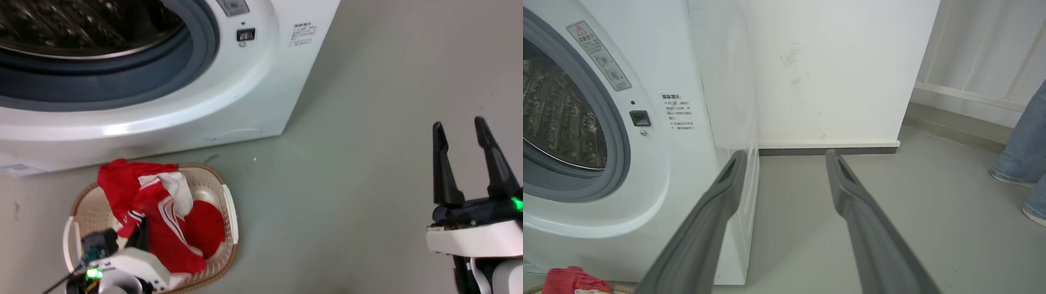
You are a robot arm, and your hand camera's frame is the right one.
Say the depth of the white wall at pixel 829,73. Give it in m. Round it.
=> approximately 0.79 meters
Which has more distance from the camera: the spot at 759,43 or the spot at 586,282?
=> the spot at 759,43
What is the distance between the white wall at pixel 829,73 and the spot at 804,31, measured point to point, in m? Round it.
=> approximately 0.18 meters
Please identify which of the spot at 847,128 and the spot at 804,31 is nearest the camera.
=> the spot at 804,31
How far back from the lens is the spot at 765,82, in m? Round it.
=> approximately 0.81 meters
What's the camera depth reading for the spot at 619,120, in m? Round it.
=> approximately 0.28 meters
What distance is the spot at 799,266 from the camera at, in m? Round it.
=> approximately 0.56 meters
